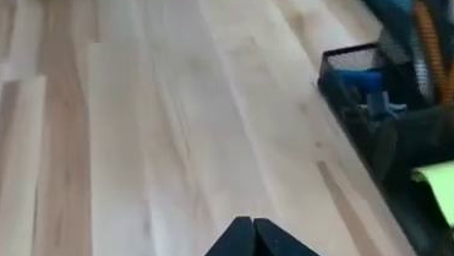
To reach the orange pencils at x=425, y=17, the hand has to go right.
The axial distance from the jaws to the orange pencils at x=425, y=17 is 0.217 m.
Looking down the gripper's axis, the fingertips are behind the organizer at x=376, y=147 by 0.187 m.
Measured left/right from the fingertips, the organizer at x=376, y=147 sits 0.108 m right.
